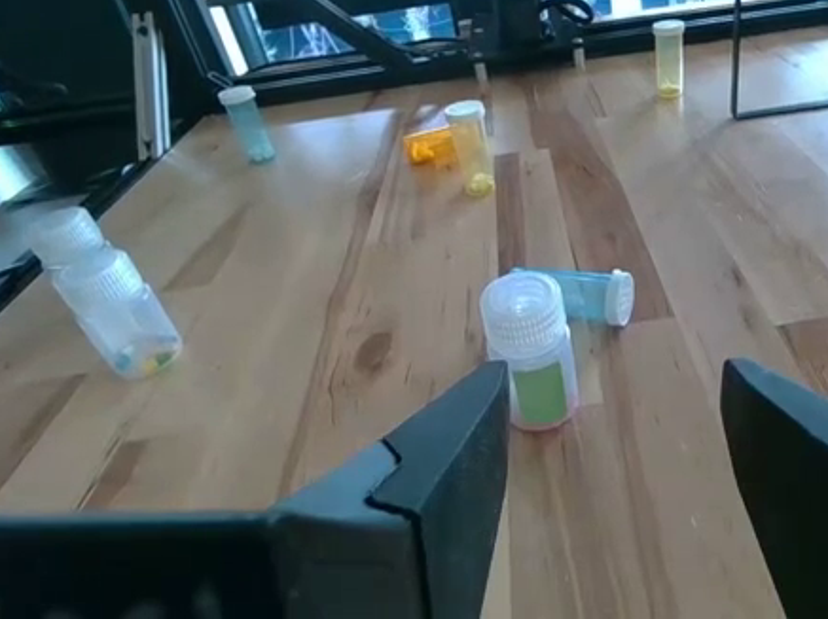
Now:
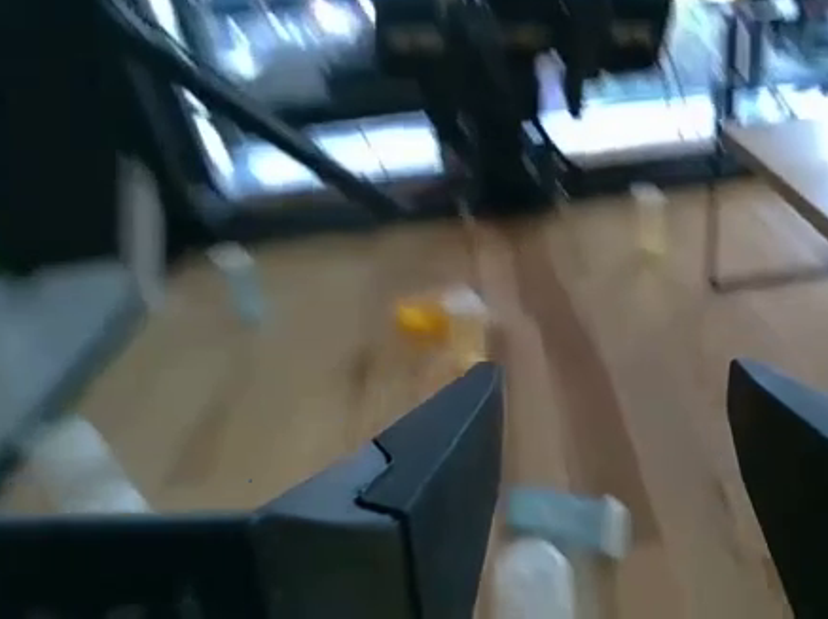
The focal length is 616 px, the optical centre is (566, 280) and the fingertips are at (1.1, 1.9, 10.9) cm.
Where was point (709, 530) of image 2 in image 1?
[724, 307]
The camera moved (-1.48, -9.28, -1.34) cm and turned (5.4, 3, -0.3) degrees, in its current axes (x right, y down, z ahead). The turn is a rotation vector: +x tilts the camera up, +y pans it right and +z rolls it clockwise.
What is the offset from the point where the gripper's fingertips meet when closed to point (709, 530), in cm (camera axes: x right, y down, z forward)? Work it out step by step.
In image 1: (724, 307)
Lens distortion: small
Without the rotation = (724, 307) rotated by (-5.4, -3, 0.3) degrees = (691, 366)
Shift in y = 366 - 530 = -164 px
Pixels from centre = 366 - 280 = 86 px
Depth = (focal length * move down - pixels from centre * move ahead) / shift = (616 * (-9.28) - 86 * (-1.34)) / (-164) = (-5716.48 - (-115.24)) / (-164) = -5601.24 / (-164) = 34.2 cm
Right of the camera: about 8.0 cm
Down from the camera: about 14.0 cm
From the fingertips = (right, down, depth) - fingertips = (8.0, 14.0, 34.2) - (1.1, 1.9, 10.9) = (6.9, 12.1, 23.3) cm
Would the fingertips close on that exact spot? no
